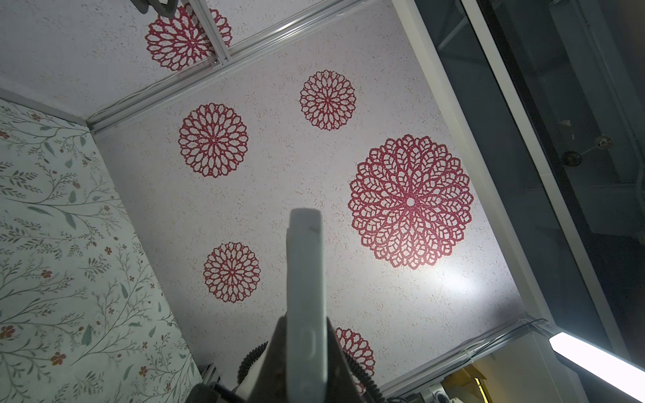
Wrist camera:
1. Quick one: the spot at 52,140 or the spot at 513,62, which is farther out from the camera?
The spot at 513,62.
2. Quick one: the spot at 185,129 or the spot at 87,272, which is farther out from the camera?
The spot at 185,129.
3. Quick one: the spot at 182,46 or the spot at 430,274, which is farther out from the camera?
The spot at 430,274.
